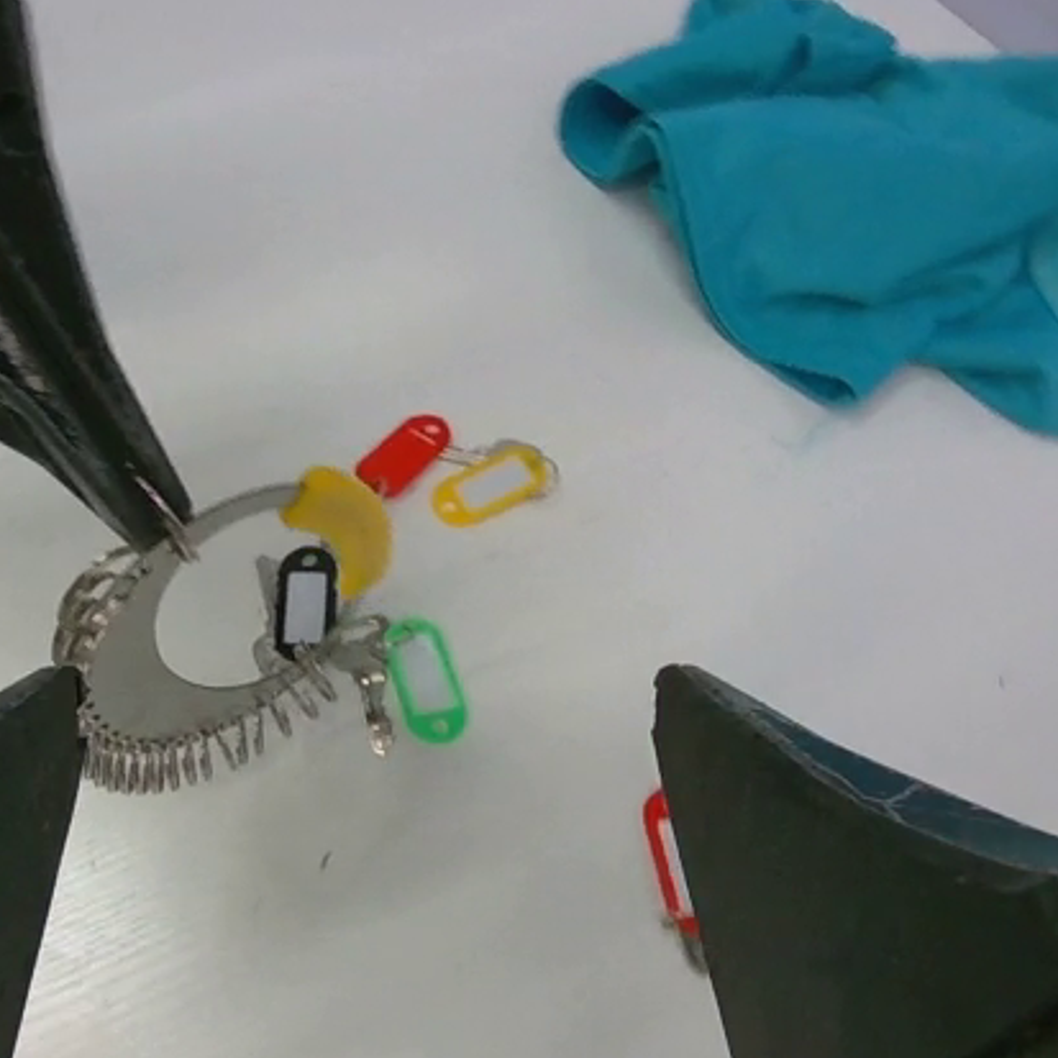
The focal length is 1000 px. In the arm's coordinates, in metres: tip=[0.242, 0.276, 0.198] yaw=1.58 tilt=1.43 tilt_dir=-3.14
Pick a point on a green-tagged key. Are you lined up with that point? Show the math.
Green-tagged key: pixel (423, 677)
Where the gripper would land if lowered straight down: (356, 938)
Error right in the picture ≈ 0.023 m
Error up in the picture ≈ 0.089 m
Picture right, in the arm's axes = (cos(yaw), sin(yaw)) = (cos(1.58), sin(1.58)) = (-0.009, 1.000)
Picture up, in the arm's axes = (-sin(yaw), cos(yaw)) = (-1.000, -0.009)
Move = error right × picture right + error up × picture up = 0.023 × (-0.009, 1.000) + 0.089 × (-1.000, -0.009) = (-0.089, 0.022) m
Target = tip + move = (0.242, 0.276) + (-0.089, 0.022) = (0.153, 0.298) m
Length of the move = √((-0.089)² + 0.022²) = 0.092 m
Lined up (within 0.02 m)? 0.092 ≥ 0.02, so no
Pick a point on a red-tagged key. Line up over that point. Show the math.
Red-tagged key: pixel (413, 447)
Where the gripper would land if lowered straight down: (356, 938)
Error right in the picture ≈ 0.021 m
Error up in the picture ≈ 0.188 m
Picture right, in the arm's axes = (cos(yaw), sin(yaw)) = (cos(1.58), sin(1.58)) = (-0.009, 1.000)
Picture up, in the arm's axes = (-sin(yaw), cos(yaw)) = (-1.000, -0.009)
Move = error right × picture right + error up × picture up = 0.021 × (-0.009, 1.000) + 0.188 × (-1.000, -0.009) = (-0.188, 0.019) m
Target = tip + move = (0.242, 0.276) + (-0.188, 0.019) = (0.054, 0.295) m
Length of the move = √((-0.188)² + 0.019²) = 0.189 m
Lined up before the move (within 0.02 m)? 0.189 ≥ 0.02, so no
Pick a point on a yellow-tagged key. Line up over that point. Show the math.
Yellow-tagged key: pixel (516, 472)
Where the gripper would land if lowered straight down: (356, 938)
Error right in the picture ≈ 0.062 m
Error up in the picture ≈ 0.176 m
Picture right, in the arm's axes = (cos(yaw), sin(yaw)) = (cos(1.58), sin(1.58)) = (-0.009, 1.000)
Picture up, in the arm's axes = (-sin(yaw), cos(yaw)) = (-1.000, -0.009)
Move = error right × picture right + error up × picture up = 0.062 × (-0.009, 1.000) + 0.176 × (-1.000, -0.009) = (-0.177, 0.060) m
Target = tip + move = (0.242, 0.276) + (-0.177, 0.060) = (0.065, 0.336) m
Length of the move = √((-0.177)² + 0.060²) = 0.187 m
Lined up before the move (within 0.02 m)? 0.187 ≥ 0.02, so no
